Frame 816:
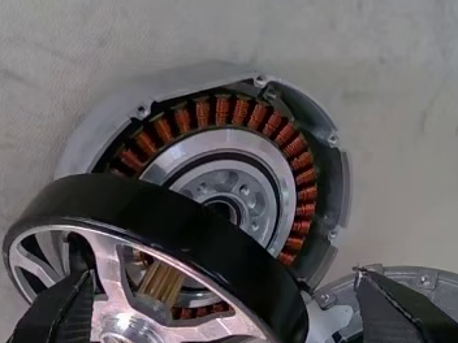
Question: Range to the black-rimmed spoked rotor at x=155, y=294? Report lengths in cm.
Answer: 13.2 cm

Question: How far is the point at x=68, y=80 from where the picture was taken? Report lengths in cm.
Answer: 15.2 cm

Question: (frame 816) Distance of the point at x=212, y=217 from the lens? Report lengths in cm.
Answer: 11.3 cm

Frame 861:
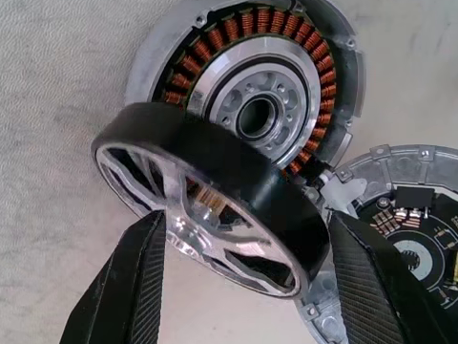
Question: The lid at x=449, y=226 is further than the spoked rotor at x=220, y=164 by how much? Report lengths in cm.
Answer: 3.7 cm

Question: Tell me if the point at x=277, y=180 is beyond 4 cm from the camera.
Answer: yes

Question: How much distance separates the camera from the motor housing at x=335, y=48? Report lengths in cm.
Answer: 14.8 cm

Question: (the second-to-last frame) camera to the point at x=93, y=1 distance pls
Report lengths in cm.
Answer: 14.9 cm

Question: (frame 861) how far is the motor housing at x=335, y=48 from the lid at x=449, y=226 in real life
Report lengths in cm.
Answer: 7.6 cm

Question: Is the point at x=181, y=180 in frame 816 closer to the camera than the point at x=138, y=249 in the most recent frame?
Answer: no

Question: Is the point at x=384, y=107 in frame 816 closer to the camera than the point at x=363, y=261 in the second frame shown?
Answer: no

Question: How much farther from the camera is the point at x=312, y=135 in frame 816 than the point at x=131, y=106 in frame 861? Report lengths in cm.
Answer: 7.8 cm

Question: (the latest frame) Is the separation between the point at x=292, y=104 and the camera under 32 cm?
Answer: yes

